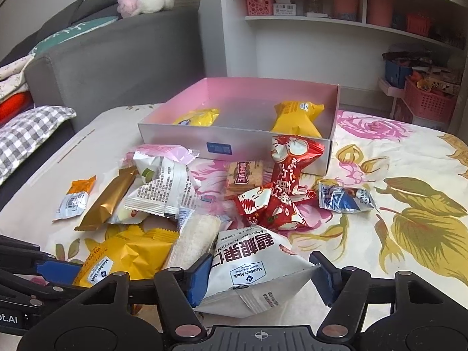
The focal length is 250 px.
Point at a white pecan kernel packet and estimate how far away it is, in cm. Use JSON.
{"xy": [259, 264], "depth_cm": 12.2}
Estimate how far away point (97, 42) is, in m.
0.473
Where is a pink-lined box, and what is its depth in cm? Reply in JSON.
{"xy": [174, 133], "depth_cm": 29.3}
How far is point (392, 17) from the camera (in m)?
0.743
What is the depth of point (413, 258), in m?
0.188
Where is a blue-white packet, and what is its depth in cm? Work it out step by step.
Pixel: (346, 197)
Edge pixels: (344, 213), (348, 188)
Size in pixels = √((348 − 344)² + (213 − 188)²) = 25 px
Actual size ≈ 2.4 cm
Depth = focal length × actual size ÷ size in pixels = 250 × 2.4 ÷ 25 = 24.0 cm
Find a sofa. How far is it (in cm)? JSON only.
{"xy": [110, 56], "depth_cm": 54.0}
